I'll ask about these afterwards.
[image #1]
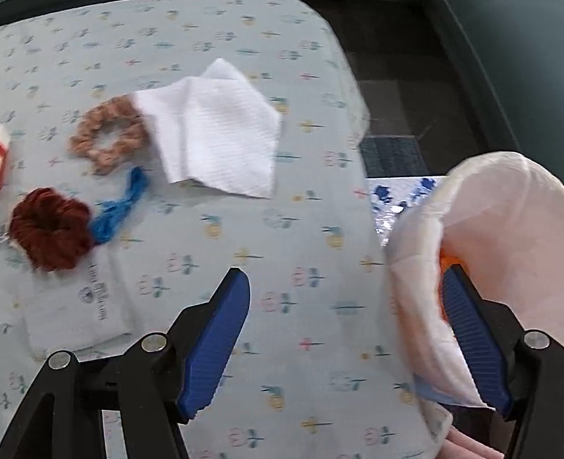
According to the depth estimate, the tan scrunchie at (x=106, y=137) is 30.1 centimeters from the camera.
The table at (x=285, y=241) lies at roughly 28.3 centimeters from the camera.
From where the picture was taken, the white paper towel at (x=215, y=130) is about 29.0 centimeters away.
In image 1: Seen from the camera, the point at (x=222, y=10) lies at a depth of 37.2 centimeters.
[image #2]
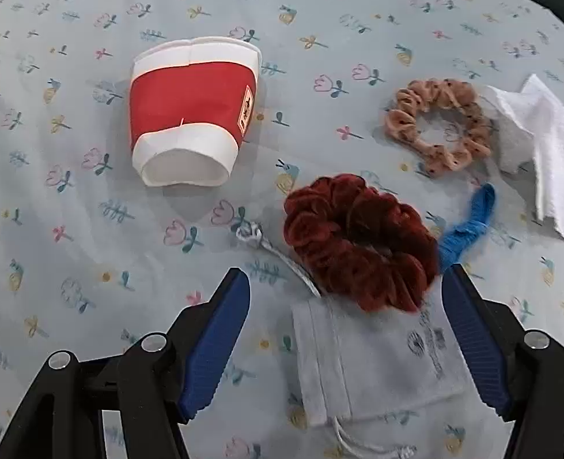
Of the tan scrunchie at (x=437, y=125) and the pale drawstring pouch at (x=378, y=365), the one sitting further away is the tan scrunchie.
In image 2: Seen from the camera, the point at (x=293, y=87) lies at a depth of 22.6 centimeters.
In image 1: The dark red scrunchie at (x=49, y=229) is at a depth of 24.8 centimeters.
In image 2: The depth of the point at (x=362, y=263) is 17.3 centimeters.
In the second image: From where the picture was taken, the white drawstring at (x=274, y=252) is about 20.1 centimeters away.
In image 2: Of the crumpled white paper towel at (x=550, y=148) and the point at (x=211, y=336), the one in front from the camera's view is the point at (x=211, y=336).
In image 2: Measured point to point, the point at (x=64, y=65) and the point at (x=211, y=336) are 25.2 centimeters apart.
